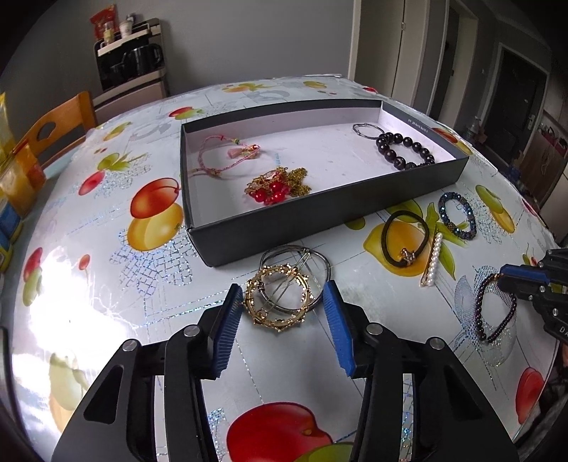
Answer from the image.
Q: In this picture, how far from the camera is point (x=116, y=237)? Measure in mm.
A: 156 mm
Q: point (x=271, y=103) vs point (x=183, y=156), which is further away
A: point (x=271, y=103)
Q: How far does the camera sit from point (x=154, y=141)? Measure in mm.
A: 270 mm
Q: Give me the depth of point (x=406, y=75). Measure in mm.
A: 1526 mm
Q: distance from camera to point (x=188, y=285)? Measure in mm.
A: 131 mm
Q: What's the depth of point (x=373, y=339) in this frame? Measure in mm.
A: 70 mm
